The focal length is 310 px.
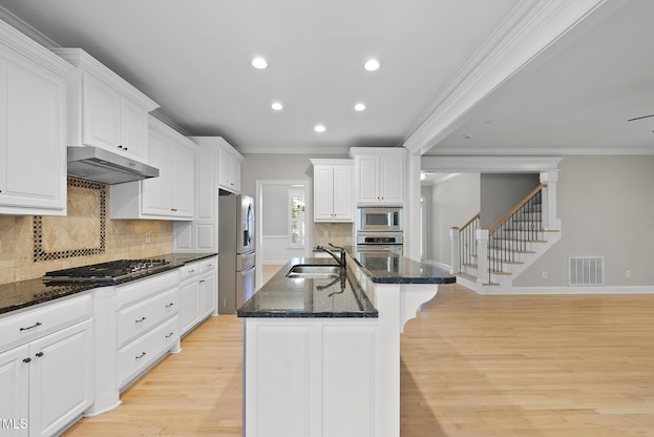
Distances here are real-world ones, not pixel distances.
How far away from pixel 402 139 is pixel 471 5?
3.02 m

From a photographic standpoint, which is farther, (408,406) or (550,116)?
(550,116)

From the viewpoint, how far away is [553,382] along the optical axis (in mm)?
2550

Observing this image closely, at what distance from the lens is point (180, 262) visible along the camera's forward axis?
10.7 ft

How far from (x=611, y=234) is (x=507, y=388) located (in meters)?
5.13

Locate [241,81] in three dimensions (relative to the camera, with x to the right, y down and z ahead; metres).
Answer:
(-0.80, -1.29, 2.98)

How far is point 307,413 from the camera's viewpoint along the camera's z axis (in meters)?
1.47

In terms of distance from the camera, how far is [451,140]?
5.04 metres

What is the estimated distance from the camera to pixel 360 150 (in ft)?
15.8

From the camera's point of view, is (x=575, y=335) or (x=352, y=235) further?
(x=352, y=235)

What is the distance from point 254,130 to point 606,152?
622 cm

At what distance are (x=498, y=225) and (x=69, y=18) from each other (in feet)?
22.7

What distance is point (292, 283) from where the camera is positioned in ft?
6.62

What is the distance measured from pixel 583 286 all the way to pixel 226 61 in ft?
22.5

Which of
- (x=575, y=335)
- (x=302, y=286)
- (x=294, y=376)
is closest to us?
(x=294, y=376)

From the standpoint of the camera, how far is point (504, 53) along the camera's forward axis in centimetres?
223

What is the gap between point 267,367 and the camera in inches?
58.0

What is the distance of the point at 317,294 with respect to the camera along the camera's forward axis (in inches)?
68.4

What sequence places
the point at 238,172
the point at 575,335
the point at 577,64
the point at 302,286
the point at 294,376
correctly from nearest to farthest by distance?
the point at 294,376 < the point at 302,286 < the point at 577,64 < the point at 575,335 < the point at 238,172

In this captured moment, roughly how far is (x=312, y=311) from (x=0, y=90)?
203 cm

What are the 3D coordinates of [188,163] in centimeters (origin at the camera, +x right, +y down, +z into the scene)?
(-179, -71, 409)

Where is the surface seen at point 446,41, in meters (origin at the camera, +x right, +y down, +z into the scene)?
(0.88, -1.30, 2.31)

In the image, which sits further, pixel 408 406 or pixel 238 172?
pixel 238 172
